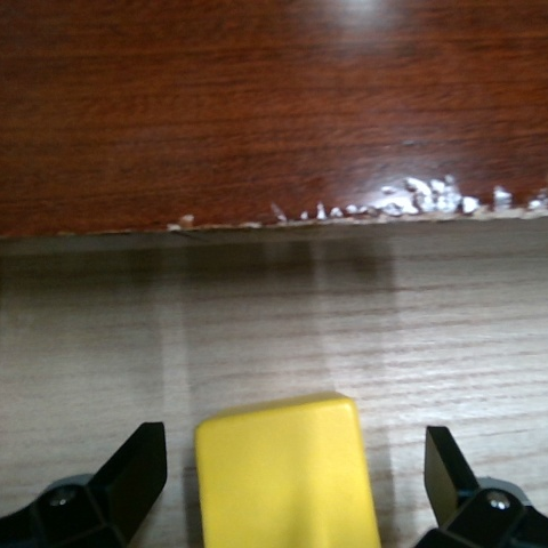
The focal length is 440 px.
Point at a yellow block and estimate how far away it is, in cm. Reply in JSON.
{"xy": [282, 465], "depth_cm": 13.2}
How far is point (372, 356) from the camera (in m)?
0.188
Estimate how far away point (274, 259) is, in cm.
19.3
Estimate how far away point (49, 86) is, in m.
0.110
